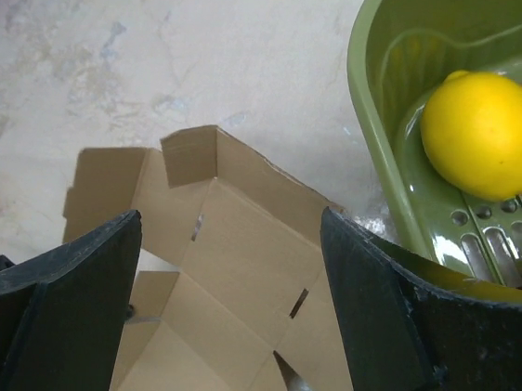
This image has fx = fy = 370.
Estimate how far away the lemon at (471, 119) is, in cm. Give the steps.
True size ≈ 7.6 cm
Edge pixels: (471, 72), (471, 193)
Size in the image = 193 - 72 = 121 px
Depth = focal length × true size / size in the image = 370 × 7.6 / 121 = 23.2 cm
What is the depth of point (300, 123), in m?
0.356
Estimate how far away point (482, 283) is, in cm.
7.5
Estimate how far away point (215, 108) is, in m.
0.400
